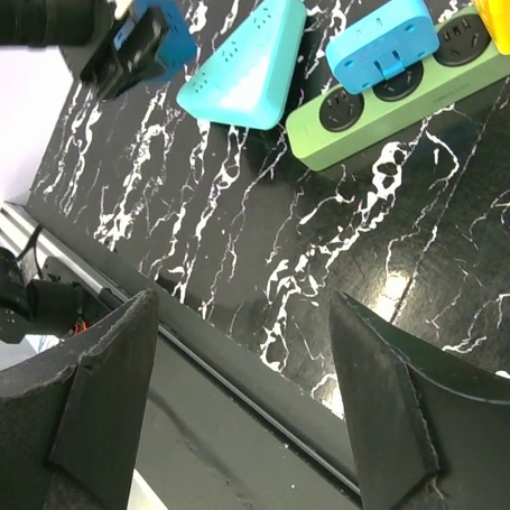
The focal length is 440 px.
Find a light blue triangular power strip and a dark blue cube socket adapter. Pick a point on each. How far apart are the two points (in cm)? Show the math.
Light blue triangular power strip: pixel (239, 89), depth ≈ 38.2 cm
Dark blue cube socket adapter: pixel (396, 36), depth ≈ 26.3 cm
Offset in the image plane ≈ 9.8 cm
Depth offset = 38.2 - 26.3 = 11.9 cm
Distance = √(offset in the image plane² + depth offset²) = √(9.8² + 11.9²) = 15.4 cm
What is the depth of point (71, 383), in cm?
7.8
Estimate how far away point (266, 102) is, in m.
0.365
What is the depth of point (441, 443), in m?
0.065
